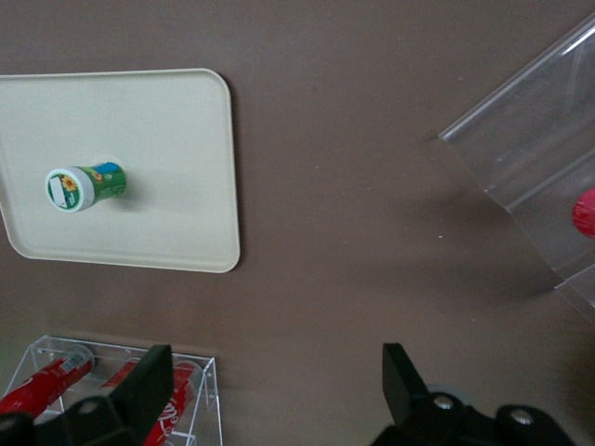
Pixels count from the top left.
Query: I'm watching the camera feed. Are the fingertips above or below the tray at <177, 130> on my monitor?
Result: below
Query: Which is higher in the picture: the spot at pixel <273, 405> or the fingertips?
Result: the fingertips
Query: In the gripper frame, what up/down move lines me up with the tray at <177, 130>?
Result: up by 5.2 inches
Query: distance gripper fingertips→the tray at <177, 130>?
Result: 15.1 inches
